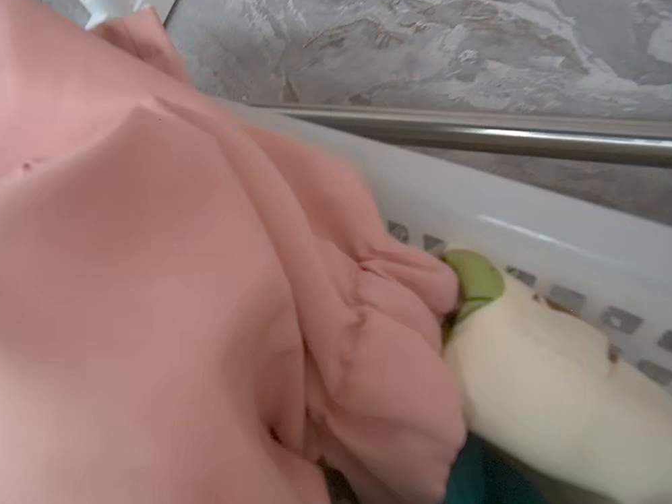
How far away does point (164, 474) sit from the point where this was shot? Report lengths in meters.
0.058m.

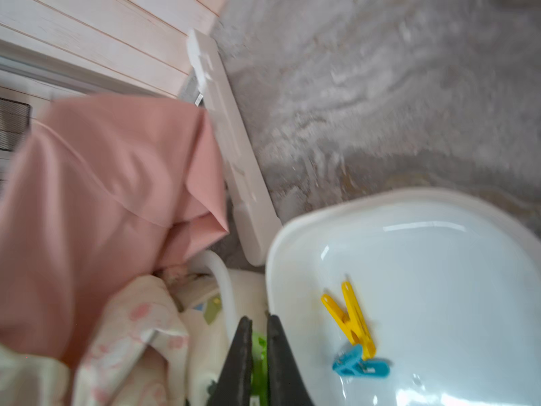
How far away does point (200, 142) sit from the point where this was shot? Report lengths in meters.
0.187m.

